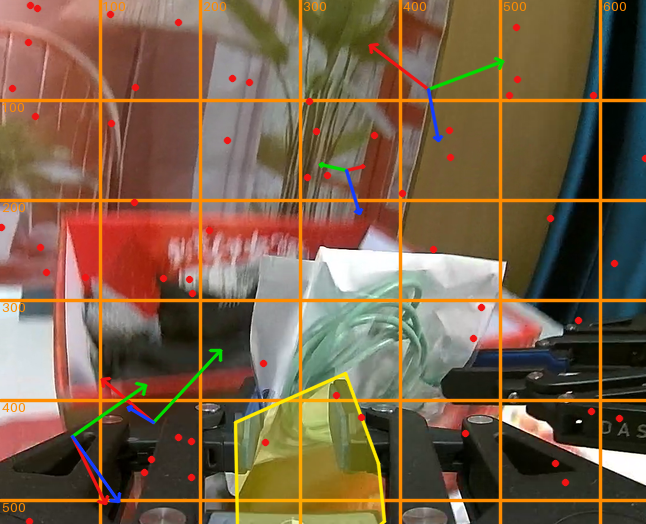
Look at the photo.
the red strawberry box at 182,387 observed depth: 16.5cm.
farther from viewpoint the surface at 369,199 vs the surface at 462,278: The surface at 369,199.
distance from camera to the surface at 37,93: 46.5cm.
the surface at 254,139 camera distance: 64.3cm.
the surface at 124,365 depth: 24.6cm.
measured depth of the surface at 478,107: 74.1cm.
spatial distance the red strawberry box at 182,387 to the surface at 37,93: 51.4cm.
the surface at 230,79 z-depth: 58.8cm.
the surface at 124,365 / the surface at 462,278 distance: 19.8cm.
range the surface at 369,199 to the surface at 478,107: 26.7cm.
